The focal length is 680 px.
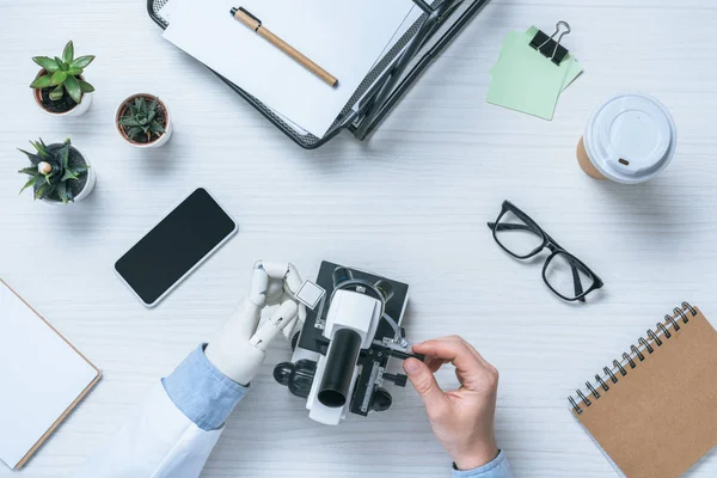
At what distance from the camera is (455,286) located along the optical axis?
0.98m

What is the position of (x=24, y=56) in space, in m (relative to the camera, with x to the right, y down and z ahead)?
(-0.49, -0.27, 1.00)

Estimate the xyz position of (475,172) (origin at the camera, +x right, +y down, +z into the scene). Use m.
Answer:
(0.17, -0.10, 1.00)

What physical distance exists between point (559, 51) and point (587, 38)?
0.05m

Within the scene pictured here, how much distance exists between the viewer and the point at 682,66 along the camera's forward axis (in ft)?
3.30

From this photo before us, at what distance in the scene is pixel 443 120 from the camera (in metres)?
1.00

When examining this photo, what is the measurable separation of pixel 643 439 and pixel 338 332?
50 cm

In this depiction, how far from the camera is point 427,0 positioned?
93 centimetres

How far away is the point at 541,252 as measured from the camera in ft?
3.22

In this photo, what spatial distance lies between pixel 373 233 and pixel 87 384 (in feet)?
1.49

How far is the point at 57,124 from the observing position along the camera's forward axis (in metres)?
1.00

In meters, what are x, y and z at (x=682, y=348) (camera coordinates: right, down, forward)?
(0.46, 0.15, 0.96)

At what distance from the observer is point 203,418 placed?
2.88ft

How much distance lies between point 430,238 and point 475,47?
292 mm

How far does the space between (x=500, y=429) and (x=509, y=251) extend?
25 cm

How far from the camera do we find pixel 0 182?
3.26ft

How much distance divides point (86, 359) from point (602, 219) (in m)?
0.77

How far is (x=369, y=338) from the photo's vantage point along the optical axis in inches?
31.1
